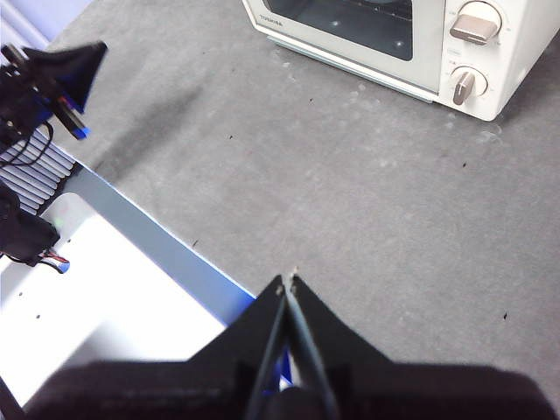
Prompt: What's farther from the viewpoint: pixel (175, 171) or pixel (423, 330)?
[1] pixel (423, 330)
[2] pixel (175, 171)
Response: [2]

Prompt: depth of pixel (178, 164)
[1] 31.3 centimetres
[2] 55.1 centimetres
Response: [2]

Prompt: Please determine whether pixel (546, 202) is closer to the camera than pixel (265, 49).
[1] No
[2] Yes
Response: [2]

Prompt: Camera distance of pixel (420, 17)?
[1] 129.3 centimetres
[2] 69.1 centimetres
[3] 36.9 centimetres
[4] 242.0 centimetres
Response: [3]

